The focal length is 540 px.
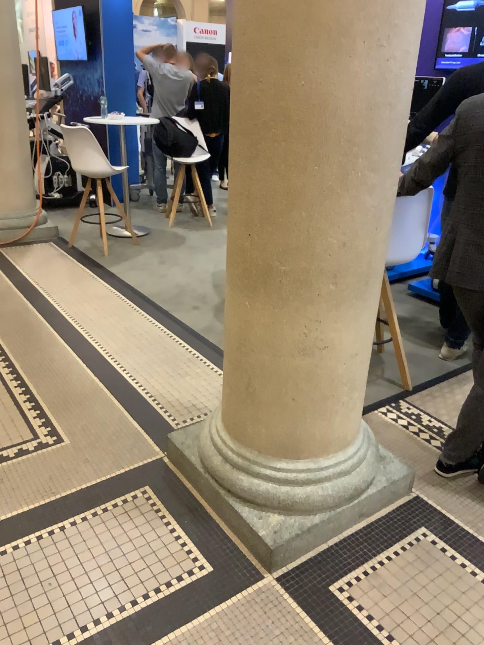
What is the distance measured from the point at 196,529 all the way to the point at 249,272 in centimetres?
95

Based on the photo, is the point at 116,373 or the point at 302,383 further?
the point at 116,373

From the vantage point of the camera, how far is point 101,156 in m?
4.59

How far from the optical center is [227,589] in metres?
1.70

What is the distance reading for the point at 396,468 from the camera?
2.12 m

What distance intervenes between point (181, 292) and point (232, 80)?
103 inches

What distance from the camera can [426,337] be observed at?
3.50 metres

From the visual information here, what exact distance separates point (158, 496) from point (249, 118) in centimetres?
140

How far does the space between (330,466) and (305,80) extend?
1.26 metres

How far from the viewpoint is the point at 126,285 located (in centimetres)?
420

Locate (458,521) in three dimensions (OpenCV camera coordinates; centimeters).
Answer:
(81, 75, 201)

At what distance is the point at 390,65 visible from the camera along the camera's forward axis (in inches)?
55.8

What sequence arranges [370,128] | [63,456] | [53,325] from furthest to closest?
[53,325]
[63,456]
[370,128]

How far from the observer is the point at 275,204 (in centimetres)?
155

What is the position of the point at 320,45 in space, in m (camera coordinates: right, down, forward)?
(0.19, -0.69, 1.36)

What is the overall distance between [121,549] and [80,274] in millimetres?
2920

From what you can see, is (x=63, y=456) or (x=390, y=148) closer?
(x=390, y=148)

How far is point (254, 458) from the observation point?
1911 millimetres

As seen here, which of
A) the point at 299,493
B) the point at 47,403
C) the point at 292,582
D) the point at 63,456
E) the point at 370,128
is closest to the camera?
the point at 370,128

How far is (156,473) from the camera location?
7.19 feet

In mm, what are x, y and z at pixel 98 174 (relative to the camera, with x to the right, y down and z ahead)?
(-1239, -1257, 4621)

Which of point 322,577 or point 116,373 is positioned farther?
point 116,373

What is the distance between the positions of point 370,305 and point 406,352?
1676mm
